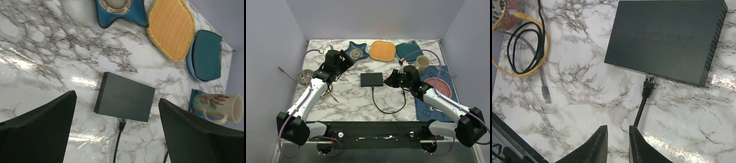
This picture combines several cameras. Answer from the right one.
Q1. The switch near x=666, y=40 left of the gripper? Reply YES or NO.
A1. NO

Q2. Estimate depth: the switch near x=666, y=40. (Unit: inches) A rough figure will do.
A2. 11 in, roughly.

Q3. How far off are the gripper fingertips from the plug near x=648, y=85 in inches? A rough figure will do.
A3. It measures 6 in.

